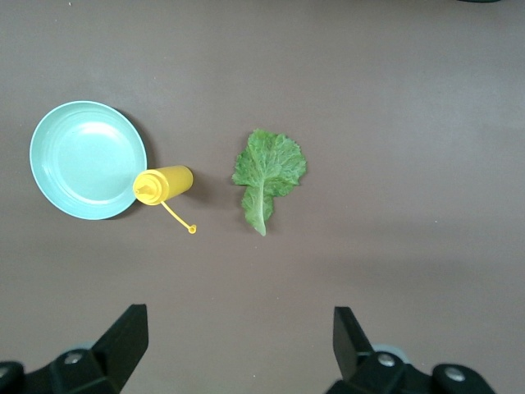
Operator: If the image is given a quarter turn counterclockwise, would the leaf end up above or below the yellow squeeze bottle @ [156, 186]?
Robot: above
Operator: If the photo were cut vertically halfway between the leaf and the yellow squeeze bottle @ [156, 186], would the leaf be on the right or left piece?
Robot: right
